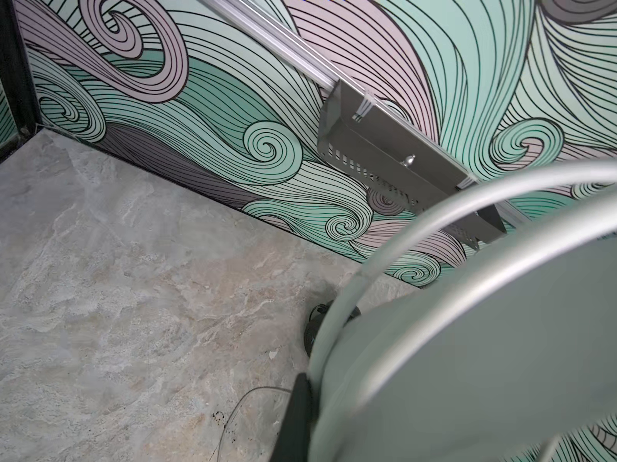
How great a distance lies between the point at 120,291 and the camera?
466mm

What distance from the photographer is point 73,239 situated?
0.47 m

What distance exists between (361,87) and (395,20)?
9.4cm

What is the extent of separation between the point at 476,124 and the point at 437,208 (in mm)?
547

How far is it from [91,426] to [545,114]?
88.3cm

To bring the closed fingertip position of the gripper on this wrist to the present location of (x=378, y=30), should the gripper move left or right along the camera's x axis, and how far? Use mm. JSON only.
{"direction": "right", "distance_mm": 109}

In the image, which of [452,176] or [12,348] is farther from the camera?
[452,176]

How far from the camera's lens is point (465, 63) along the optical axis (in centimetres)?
42.8

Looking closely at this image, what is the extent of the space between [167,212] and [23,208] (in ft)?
0.72

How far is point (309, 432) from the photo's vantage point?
64 millimetres

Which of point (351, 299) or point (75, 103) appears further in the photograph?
point (75, 103)

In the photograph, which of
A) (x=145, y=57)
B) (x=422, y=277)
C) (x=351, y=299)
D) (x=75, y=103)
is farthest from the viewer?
(x=422, y=277)

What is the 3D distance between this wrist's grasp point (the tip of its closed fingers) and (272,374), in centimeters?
49.0

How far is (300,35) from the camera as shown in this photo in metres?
0.42

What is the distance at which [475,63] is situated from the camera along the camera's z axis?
0.43 metres

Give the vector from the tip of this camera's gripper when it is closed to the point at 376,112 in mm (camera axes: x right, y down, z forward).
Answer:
(120, -248, 368)

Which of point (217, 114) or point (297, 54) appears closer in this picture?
point (297, 54)

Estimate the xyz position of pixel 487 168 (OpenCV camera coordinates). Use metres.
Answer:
(0.394, -0.128, 0.565)

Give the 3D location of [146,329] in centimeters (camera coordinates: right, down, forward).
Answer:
(-28.3, 16.3, 45.7)

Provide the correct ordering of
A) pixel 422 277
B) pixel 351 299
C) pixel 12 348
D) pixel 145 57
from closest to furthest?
pixel 351 299
pixel 12 348
pixel 145 57
pixel 422 277

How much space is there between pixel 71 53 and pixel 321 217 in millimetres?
578

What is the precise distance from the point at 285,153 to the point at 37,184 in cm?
46.5

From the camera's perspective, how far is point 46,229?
1.508 ft

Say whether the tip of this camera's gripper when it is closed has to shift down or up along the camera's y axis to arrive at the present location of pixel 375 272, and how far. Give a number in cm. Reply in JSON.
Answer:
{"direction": "up", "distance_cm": 4.1}

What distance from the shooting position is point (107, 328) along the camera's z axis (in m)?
0.43

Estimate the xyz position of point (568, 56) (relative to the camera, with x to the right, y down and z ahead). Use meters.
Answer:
(0.410, -0.258, 0.408)

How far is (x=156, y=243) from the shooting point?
1.772 ft
